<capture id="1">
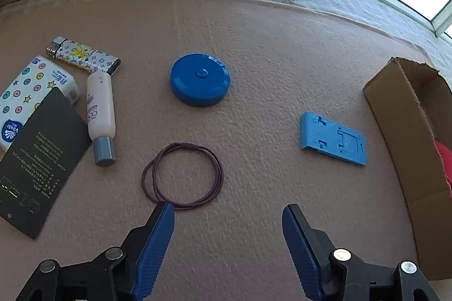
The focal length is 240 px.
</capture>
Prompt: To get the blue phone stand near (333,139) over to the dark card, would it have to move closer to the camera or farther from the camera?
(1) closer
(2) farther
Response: 1

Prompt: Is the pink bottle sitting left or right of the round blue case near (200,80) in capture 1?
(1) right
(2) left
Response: 2

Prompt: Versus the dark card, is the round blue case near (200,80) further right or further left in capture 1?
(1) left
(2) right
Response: 2

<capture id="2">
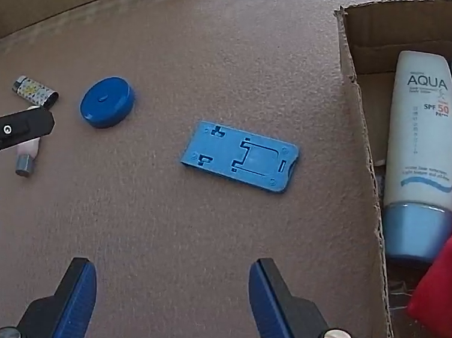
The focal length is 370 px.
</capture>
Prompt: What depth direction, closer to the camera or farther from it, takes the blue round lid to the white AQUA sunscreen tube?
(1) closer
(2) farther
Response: 1

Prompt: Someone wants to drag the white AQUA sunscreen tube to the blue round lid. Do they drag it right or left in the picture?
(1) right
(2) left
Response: 2

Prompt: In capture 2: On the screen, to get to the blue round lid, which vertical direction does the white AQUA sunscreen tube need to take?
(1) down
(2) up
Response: 2

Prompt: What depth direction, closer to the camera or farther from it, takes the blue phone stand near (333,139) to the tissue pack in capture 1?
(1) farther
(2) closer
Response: 2

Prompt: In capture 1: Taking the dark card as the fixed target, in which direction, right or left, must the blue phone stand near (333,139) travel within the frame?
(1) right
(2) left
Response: 2

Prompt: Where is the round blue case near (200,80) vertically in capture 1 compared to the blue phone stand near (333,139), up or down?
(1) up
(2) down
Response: 1

